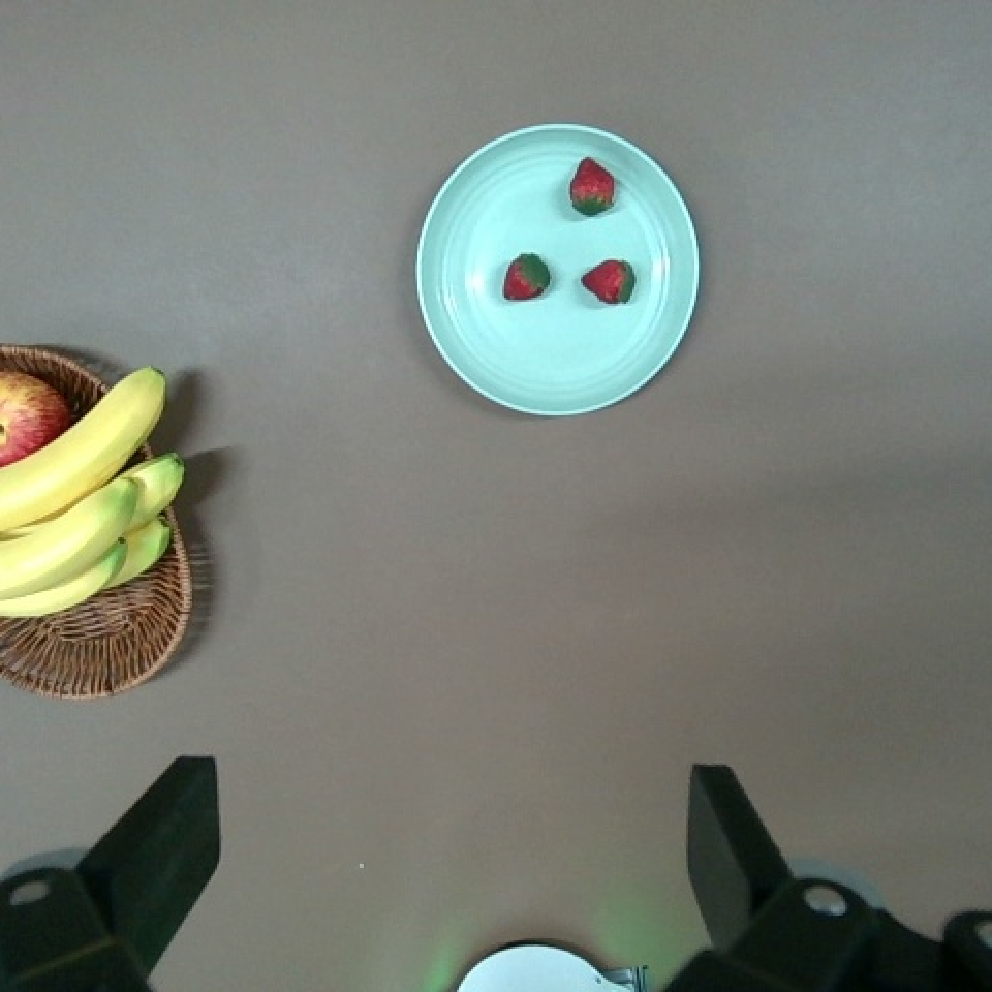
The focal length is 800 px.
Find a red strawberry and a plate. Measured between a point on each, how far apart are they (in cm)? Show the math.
Red strawberry: pixel (592, 184), depth ~ 54.4 cm
Plate: pixel (565, 352), depth ~ 59.1 cm
Gap in the image plane ~ 10.7 cm
Depth gap = 59.1 - 54.4 = 4.7 cm
Total distance = sqrt(gap in the image plane**2 + depth gap**2) = sqrt(10.7**2 + 4.7**2) = 11.7 cm
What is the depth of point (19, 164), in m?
0.570
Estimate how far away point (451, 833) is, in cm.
69.0
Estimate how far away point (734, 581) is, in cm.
63.7
